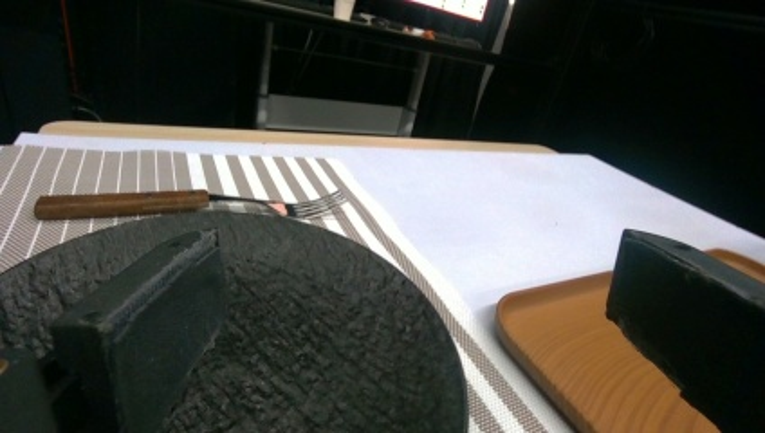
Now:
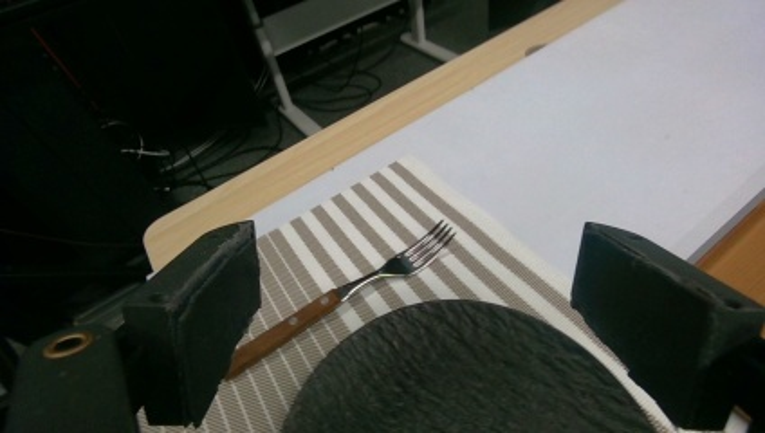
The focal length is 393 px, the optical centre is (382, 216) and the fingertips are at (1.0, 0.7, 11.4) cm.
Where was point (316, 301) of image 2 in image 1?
[182, 192]
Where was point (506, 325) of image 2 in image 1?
[343, 249]
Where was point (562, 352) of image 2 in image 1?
[396, 290]
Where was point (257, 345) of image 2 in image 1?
[94, 199]
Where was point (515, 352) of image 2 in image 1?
[343, 266]
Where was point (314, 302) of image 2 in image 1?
[179, 192]
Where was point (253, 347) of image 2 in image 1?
[89, 199]
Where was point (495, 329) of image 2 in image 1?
[332, 247]
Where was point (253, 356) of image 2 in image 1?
[82, 205]
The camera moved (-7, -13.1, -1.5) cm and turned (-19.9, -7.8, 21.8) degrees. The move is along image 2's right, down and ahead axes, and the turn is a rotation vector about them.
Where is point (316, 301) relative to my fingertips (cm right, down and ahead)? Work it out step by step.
Match in image 1: (182, 192)
Lens distortion: small
With the camera's turn undone = (182, 192) rotated by (19.9, 7.8, -21.8) degrees = (216, 124)
Parallax in y = 124 - 301 = -177 px
Pixels from centre = 124 - 216 = -92 px
Depth = (focal length * move down - pixels from centre * move ahead) / parallax = (393 * (-13.1) - (-92) * (-1.5)) / (-177) = (-5148.3 - 138) / (-177) = -5286.3 / (-177) = 29.9 cm
Right of the camera = (x - centre x) * depth / focal length = (316 - 382) * 29.9 / 393 = -5.0 cm
Down from the camera = (y - centre y) * depth / focal length = (301 - 216) * 29.9 / 393 = 6.5 cm
From the fingertips = (right, down, depth) - fingertips = (-5.0, 6.5, 29.9) - (1.0, 0.7, 11.4) = (-6.0, 5.8, 18.5) cm
Between the fingers? no
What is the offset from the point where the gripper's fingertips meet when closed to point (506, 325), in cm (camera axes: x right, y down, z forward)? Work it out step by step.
Match in image 1: (343, 249)
Lens distortion: small
With the camera's turn undone = (343, 249) rotated by (19.9, 7.8, -21.8) degrees = (385, 116)
Parallax in y = 116 - 325 = -209 px
Pixels from centre = 116 - 216 = -100 px
Depth = (focal length * move down - pixels from centre * move ahead) / parallax = (393 * (-13.1) - (-100) * (-1.5)) / (-209) = (-5148.3 - 150) / (-209) = -5298.3 / (-209) = 25.4 cm
Right of the camera = (x - centre x) * depth / focal length = (506 - 382) * 25.4 / 393 = 8.0 cm
Down from the camera = (y - centre y) * depth / focal length = (325 - 216) * 25.4 / 393 = 7.0 cm
From the fingertips = (right, down, depth) - fingertips = (8.0, 7.0, 25.4) - (1.0, 0.7, 11.4) = (7.0, 6.3, 14.0) cm
Between the fingers? no
